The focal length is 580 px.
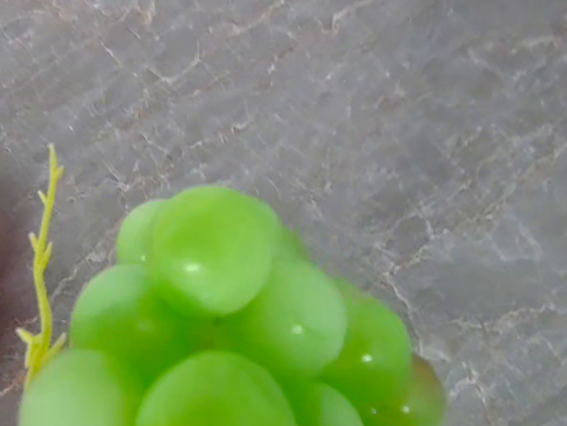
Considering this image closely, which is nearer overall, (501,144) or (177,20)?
(501,144)

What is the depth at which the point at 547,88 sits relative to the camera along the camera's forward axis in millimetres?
365

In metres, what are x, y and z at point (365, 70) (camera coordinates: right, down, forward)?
(0.047, -0.083, 0.386)

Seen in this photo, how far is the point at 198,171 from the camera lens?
1.228ft

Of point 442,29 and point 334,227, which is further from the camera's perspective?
point 442,29

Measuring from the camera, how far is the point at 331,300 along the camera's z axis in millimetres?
93

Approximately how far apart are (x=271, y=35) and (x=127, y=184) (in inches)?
5.41

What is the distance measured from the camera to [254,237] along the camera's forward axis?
8.4 centimetres

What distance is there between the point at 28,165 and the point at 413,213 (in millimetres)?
260

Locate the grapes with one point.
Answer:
(234, 424)

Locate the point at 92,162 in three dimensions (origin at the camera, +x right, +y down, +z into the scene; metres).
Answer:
(-0.135, -0.033, 0.389)

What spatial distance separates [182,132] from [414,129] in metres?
0.14

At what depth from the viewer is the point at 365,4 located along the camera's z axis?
405 millimetres

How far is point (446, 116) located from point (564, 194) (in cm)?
7.2

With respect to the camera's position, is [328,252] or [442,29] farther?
[442,29]

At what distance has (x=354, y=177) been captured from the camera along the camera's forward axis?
1.179ft

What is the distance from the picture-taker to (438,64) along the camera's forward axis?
381mm

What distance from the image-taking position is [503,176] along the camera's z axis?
34.8cm
